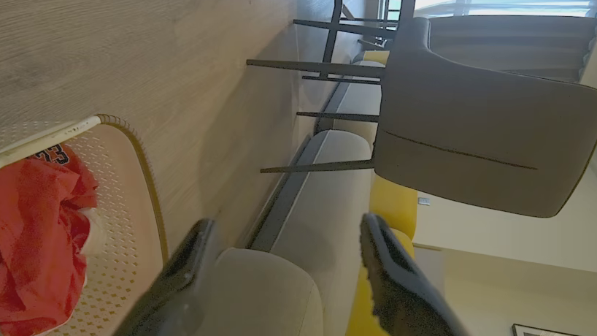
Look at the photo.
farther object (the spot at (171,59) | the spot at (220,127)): spot at (220,127)
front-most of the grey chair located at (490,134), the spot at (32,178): spot at (32,178)
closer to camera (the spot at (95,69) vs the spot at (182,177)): spot at (95,69)
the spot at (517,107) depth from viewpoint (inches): 35
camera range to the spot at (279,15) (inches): 50
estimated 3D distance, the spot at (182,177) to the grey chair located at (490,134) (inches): 31
